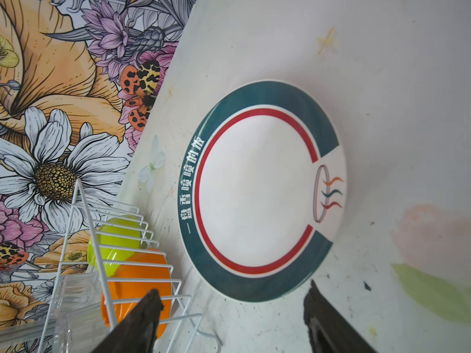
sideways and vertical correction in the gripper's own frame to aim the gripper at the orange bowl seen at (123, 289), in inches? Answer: left 5.2 in, then down 5.0 in
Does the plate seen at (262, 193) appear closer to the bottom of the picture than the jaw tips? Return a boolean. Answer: false
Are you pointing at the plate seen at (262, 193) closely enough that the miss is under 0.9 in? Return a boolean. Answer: false
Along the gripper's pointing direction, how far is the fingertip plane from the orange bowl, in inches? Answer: ~4.1 in
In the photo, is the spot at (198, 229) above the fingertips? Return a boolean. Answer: true
